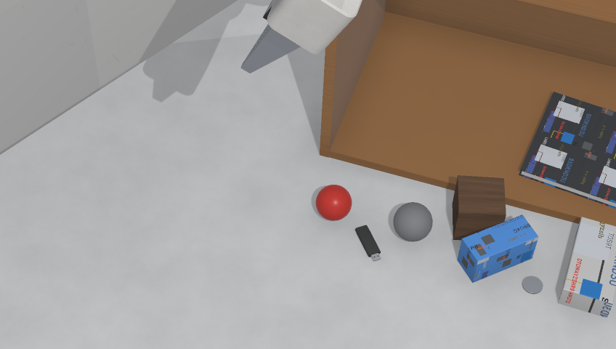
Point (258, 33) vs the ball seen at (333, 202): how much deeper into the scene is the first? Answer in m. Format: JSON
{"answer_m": 0.19}

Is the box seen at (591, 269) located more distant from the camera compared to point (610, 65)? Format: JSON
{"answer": false}

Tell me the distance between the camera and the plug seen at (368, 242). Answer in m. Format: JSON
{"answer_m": 1.20}

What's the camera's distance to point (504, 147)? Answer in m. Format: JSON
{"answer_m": 1.27}

